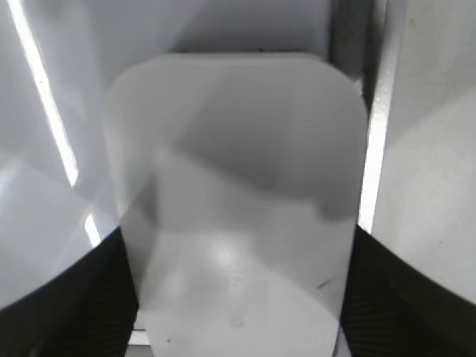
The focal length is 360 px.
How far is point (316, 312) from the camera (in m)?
0.106
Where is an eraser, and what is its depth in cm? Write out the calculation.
Pixel: (238, 201)
Edges: (132, 205), (357, 205)
Apparent span = 357 - 132 = 225 px
Physical span: about 5.7 cm
Distance = focal length * physical span / apparent span = 360 * 5.7 / 225 = 9.1 cm
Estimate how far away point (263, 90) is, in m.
0.082
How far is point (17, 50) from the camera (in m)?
0.108
